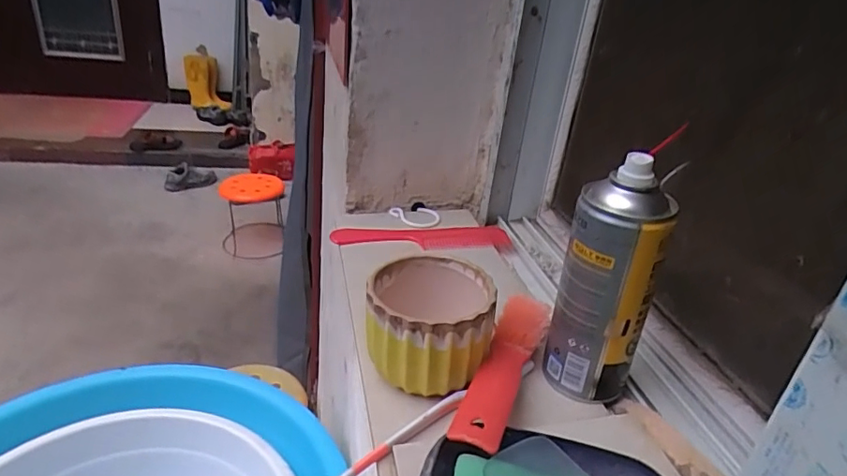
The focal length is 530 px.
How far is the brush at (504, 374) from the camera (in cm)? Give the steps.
Edge pixels: (530, 297), (471, 445)
Actual span across the line of sight: about 12.0 cm
Apparent span = sqrt((530 - 471)^2 + (445 - 297)^2) = 159 px
Depth = focal length * actual span / apparent span = 530 * 12.0 / 159 = 40.0 cm
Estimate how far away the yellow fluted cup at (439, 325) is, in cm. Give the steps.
Edge pixels: (431, 255), (431, 397)
Actual span across the line of sight: about 10.9 cm
Apparent span = 397 - 255 = 142 px
Depth = focal length * actual span / apparent span = 530 * 10.9 / 142 = 40.7 cm
